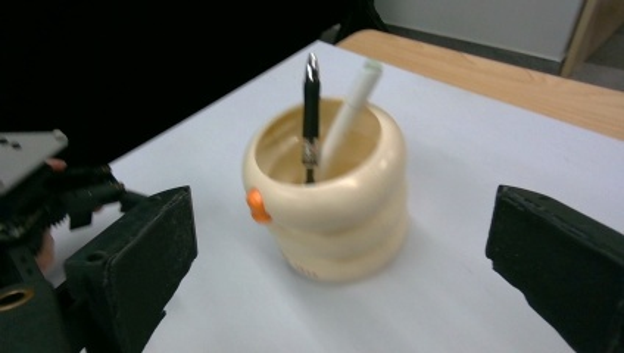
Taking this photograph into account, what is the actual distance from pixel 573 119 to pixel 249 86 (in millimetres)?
387

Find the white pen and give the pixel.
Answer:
(352, 106)

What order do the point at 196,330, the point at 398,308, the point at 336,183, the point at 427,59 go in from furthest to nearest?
the point at 427,59 → the point at 196,330 → the point at 398,308 → the point at 336,183

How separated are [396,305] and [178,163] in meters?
0.288

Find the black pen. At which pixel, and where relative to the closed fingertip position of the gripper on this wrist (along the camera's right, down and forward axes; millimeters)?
(311, 111), offset (-9, -49, 95)

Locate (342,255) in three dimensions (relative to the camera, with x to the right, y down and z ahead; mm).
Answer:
(19, 48, 195)

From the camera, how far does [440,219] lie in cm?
24.7

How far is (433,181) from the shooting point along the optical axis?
0.896 ft

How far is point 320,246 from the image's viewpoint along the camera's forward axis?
0.188 m

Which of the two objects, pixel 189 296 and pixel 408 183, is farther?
pixel 408 183

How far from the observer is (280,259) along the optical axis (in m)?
0.257

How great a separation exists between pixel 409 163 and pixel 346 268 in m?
0.129

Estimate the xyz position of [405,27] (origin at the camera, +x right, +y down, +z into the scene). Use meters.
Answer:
(0.472, -0.748, 1.599)

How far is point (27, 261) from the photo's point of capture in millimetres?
214

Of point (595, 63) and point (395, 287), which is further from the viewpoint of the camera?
point (595, 63)

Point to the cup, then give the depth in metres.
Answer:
[328, 194], 0.163 metres

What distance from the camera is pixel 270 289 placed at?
0.793ft

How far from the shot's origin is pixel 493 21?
4.154 feet

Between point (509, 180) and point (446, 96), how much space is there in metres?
0.128

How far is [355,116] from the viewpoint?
20.1cm
